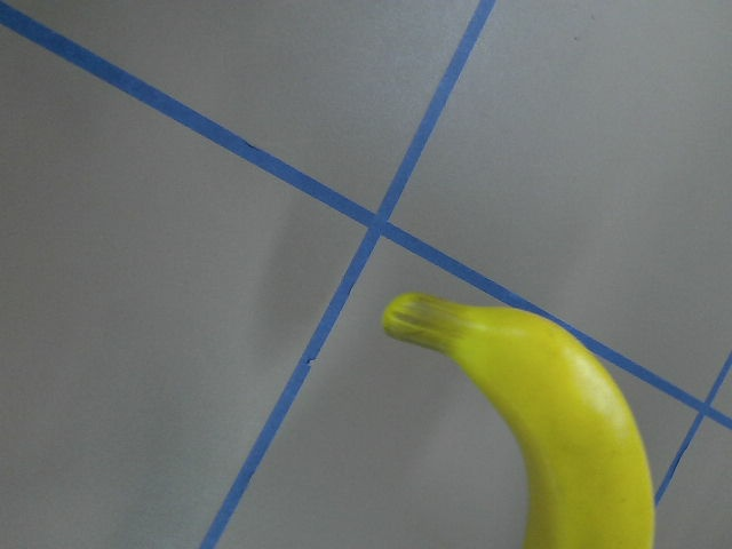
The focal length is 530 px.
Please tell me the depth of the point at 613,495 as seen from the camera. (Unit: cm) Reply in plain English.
Its depth is about 16.2 cm.
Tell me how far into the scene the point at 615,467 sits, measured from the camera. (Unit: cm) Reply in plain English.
Looks like 16.2 cm.
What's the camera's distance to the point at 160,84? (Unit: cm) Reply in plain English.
It's 29.4 cm away.
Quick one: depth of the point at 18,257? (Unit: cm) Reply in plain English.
The point at 18,257 sits about 28.7 cm away.
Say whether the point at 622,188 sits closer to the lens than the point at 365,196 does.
No.
